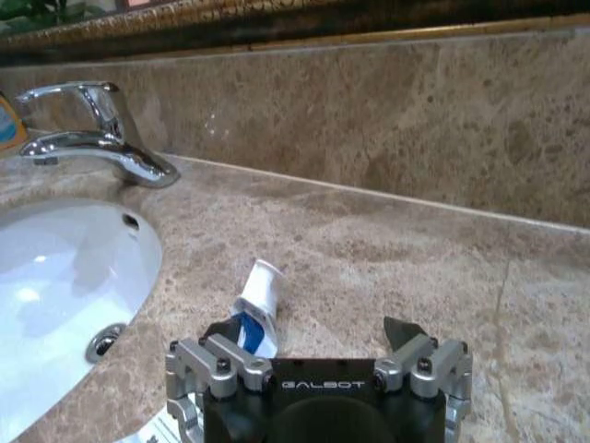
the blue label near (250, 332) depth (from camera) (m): 0.217
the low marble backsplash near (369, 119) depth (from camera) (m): 0.328
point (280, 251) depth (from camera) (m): 0.304
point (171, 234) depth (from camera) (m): 0.356
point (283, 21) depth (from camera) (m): 0.334
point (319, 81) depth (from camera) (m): 0.343
